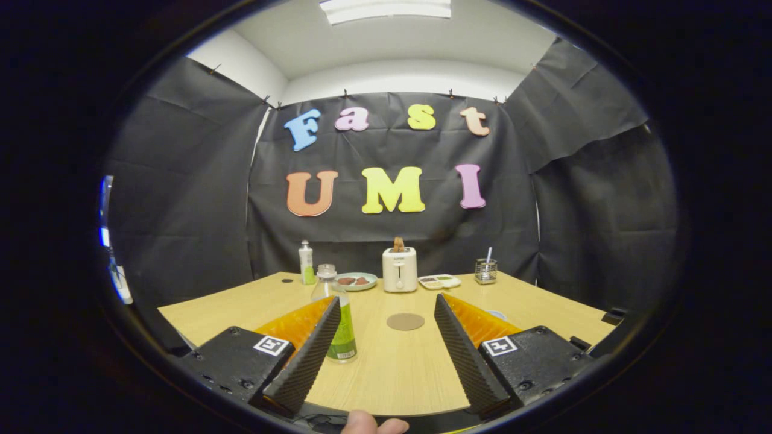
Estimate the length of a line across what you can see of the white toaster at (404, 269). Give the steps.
True size ≈ 11.4 cm
Opposite edges: (383, 270), (416, 269)
Apparent size = √((416 - 383)² + (270 - 269)²) = 33 px
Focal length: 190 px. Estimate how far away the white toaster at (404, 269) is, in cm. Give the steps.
Distance = focal length · true size / apparent size = 190 · 11.4 / 33 = 65.6 cm
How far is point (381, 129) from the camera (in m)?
1.06
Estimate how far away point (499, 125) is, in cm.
103.6
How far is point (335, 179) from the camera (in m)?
1.03
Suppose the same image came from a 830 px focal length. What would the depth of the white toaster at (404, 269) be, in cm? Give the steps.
Distance = focal length · true size / apparent size = 830 · 11.4 / 33 = 286.7 cm
